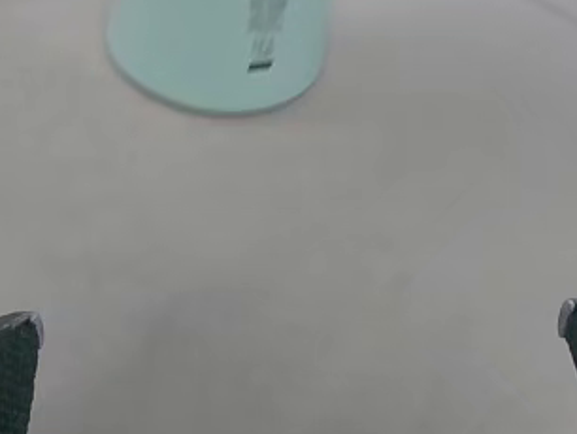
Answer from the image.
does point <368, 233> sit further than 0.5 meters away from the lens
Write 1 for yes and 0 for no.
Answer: 0
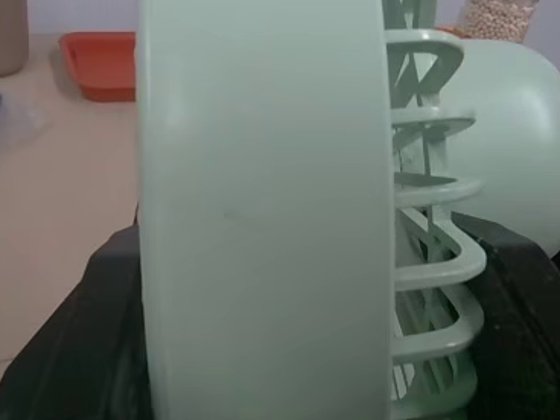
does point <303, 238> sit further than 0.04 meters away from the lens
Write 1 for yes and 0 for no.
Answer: 1
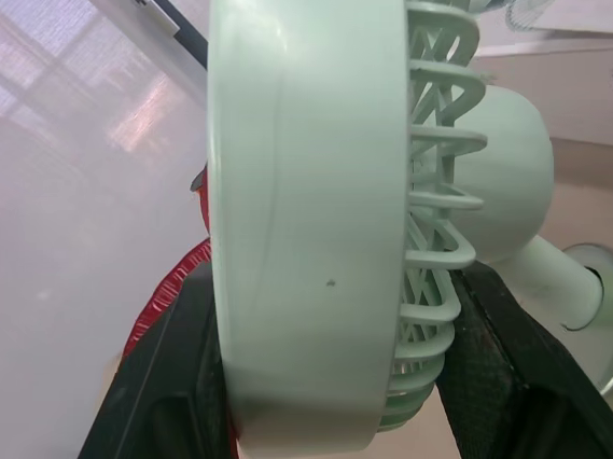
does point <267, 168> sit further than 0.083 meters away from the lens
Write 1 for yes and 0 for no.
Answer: 0
